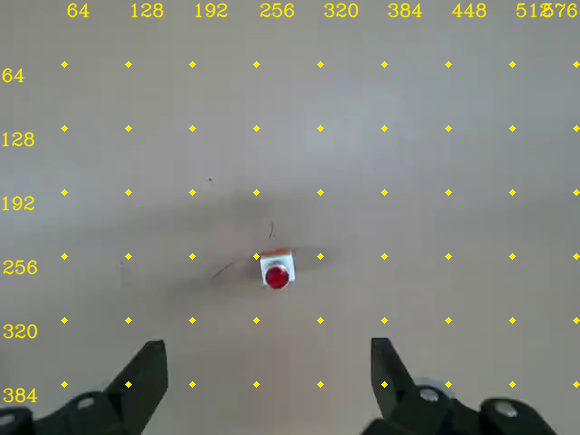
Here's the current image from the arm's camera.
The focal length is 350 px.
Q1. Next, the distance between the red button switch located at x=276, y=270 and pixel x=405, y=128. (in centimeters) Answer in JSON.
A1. {"answer_cm": 23.5}

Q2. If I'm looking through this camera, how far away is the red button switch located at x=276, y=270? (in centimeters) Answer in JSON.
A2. {"answer_cm": 37.4}

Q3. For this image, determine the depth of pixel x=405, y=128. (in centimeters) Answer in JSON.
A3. {"answer_cm": 43.1}

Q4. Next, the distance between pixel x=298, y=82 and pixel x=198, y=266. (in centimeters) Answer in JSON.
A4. {"answer_cm": 26.2}

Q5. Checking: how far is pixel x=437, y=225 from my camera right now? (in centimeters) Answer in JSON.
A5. {"answer_cm": 44.8}

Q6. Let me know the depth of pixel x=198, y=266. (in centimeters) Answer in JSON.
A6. {"answer_cm": 45.3}

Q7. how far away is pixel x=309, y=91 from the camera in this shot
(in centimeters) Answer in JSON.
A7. {"answer_cm": 42.3}

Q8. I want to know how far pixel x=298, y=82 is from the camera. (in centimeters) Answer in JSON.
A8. {"answer_cm": 42.2}

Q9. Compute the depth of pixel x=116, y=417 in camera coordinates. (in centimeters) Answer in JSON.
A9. {"answer_cm": 9.6}

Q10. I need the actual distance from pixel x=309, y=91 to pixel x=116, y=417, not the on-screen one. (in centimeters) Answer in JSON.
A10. {"answer_cm": 39.5}

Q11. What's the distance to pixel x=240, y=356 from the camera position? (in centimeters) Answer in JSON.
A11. {"answer_cm": 47.0}

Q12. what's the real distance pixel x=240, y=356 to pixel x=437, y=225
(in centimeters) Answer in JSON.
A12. {"answer_cm": 31.1}

